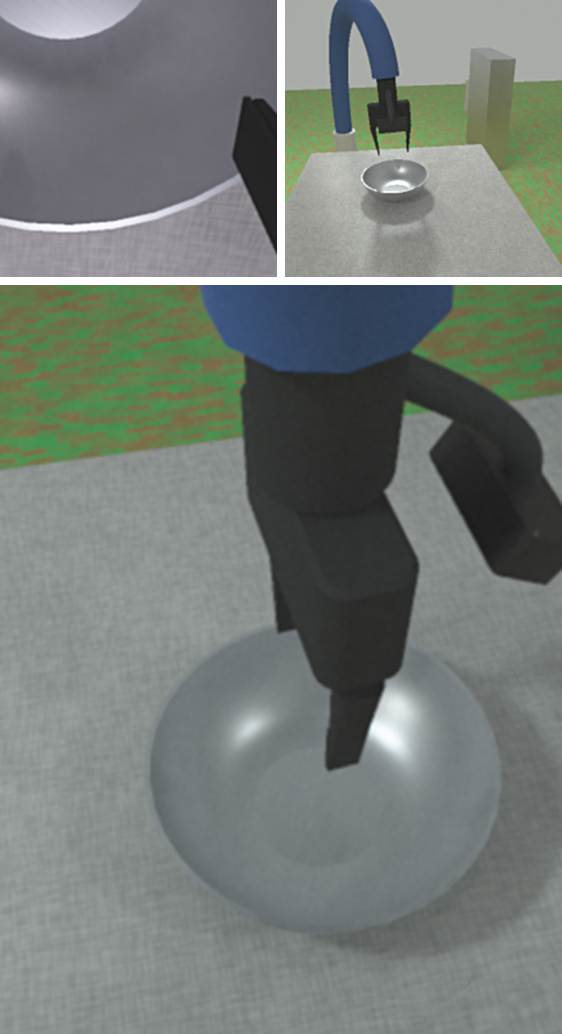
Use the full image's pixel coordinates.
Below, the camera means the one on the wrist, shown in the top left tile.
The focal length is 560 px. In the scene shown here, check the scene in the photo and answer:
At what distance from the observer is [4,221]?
21.0 centimetres

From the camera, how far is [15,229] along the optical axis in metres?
0.291

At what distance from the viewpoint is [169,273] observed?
31.8 cm

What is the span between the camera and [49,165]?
0.749 feet

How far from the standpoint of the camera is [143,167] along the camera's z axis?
8.93 inches
